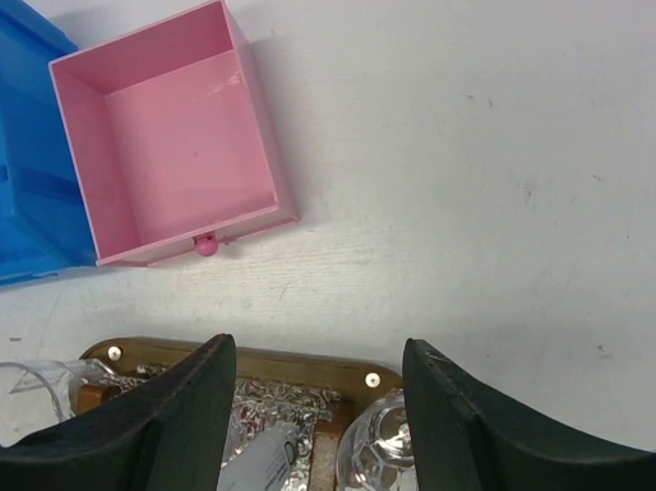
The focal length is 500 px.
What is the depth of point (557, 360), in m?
0.401
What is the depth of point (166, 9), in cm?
45.1
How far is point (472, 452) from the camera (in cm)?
7.9
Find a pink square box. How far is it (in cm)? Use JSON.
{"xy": [164, 105], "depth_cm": 44.7}
